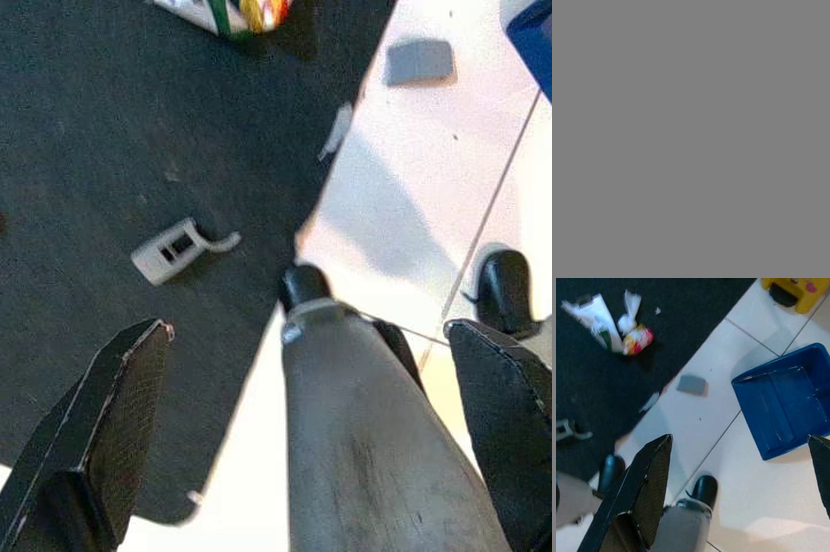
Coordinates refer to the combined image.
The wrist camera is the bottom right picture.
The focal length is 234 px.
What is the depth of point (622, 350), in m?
0.712
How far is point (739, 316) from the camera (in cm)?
78.2
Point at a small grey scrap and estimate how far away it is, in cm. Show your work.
Location: (692, 383)
Endpoints: (679, 381), (707, 389)
Span in the image = √((707 - 679)² + (389 - 381)²) = 29 px
Actual span ≈ 9.1 cm
Distance = focal length · actual span / span in the image = 234 · 9.1 / 29 = 73.4 cm
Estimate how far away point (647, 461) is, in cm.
8.5
